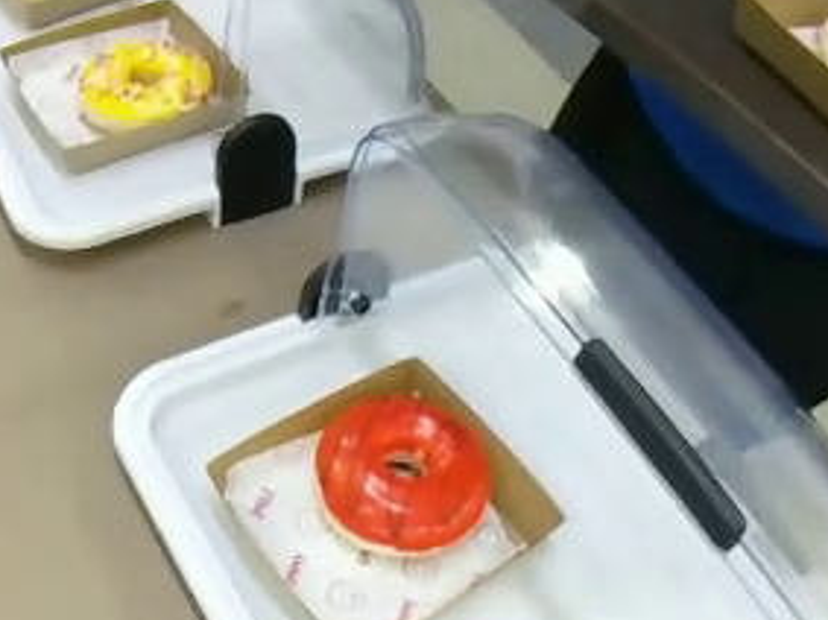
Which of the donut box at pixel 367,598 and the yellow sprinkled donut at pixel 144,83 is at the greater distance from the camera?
The yellow sprinkled donut.
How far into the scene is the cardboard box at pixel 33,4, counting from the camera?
74.5 centimetres.
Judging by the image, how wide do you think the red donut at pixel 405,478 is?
8.8 centimetres.
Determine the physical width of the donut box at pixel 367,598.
13.4 centimetres.
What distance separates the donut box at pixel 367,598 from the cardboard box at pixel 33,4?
53.8 centimetres.
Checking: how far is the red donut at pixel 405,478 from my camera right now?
53.6 centimetres.
